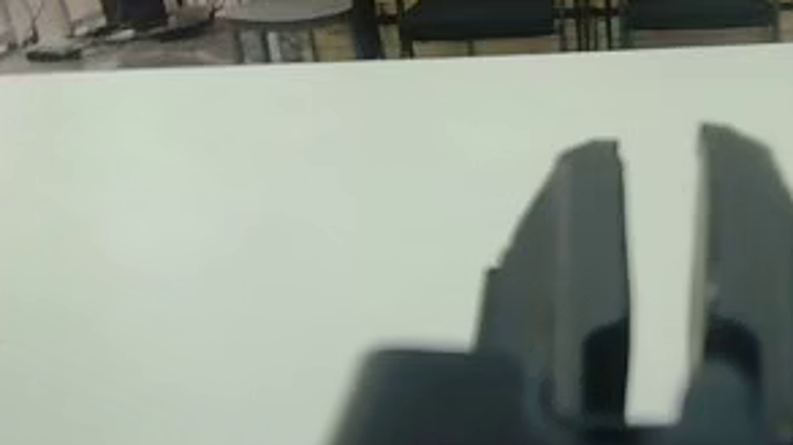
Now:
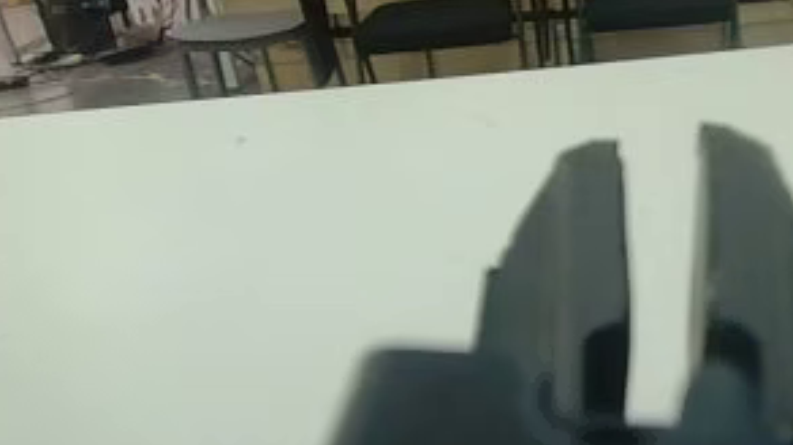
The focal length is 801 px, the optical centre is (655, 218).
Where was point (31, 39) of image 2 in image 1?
[86, 13]
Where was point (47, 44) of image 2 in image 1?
[102, 19]
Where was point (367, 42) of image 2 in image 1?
[411, 29]
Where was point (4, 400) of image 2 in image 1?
[53, 326]
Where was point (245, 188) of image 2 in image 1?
[293, 147]
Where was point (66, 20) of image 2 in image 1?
out of view
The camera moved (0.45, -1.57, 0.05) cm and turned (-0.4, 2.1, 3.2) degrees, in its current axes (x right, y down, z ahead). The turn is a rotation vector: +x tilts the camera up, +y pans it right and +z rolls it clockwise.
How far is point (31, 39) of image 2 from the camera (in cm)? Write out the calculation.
In image 1: (86, 13)
Lens distortion: small
With the camera's turn undone = (86, 13) rotated by (0.4, -2.1, -3.2) degrees = (28, 35)
Parallax in y = 35 - 39 = -4 px, too small to triangulate
Estimated depth: about 331.9 cm
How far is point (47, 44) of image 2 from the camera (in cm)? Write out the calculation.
In image 1: (102, 19)
Lens distortion: small
With the camera's turn undone = (102, 19) rotated by (0.4, -2.1, -3.2) degrees = (46, 41)
Parallax in y = 41 - 44 = -3 px, too small to triangulate
Estimated depth: about 328.4 cm
